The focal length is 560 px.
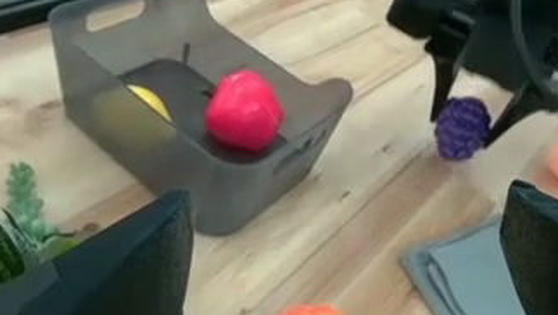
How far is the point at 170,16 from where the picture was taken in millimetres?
483

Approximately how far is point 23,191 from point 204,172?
0.126m

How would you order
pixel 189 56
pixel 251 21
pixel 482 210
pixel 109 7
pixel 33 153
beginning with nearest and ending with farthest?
1. pixel 33 153
2. pixel 109 7
3. pixel 482 210
4. pixel 189 56
5. pixel 251 21

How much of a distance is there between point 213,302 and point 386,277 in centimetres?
12.4

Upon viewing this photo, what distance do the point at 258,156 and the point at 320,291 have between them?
0.120 metres

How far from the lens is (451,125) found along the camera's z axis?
18.75 inches

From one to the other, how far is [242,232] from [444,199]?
0.588ft

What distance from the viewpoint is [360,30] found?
0.634 m

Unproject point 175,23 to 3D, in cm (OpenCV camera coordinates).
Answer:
(-9.1, -11.8, 48.8)

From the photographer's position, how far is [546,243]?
89 millimetres

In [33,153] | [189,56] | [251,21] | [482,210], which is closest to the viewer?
[33,153]

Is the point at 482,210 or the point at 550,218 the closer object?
the point at 550,218

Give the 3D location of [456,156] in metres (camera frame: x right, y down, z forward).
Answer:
(0.154, -0.001, 0.482)

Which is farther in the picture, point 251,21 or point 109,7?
point 251,21

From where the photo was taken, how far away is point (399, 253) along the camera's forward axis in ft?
1.367

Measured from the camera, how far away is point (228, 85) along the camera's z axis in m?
0.424

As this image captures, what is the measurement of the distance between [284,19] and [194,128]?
0.702 feet

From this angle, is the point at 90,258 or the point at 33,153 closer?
the point at 90,258

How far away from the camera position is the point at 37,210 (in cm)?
36.6

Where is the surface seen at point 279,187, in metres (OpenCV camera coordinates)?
(0.000, 0.021, 0.407)

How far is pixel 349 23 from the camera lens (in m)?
0.642

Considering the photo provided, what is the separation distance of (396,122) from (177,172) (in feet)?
0.809

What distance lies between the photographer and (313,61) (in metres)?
0.569
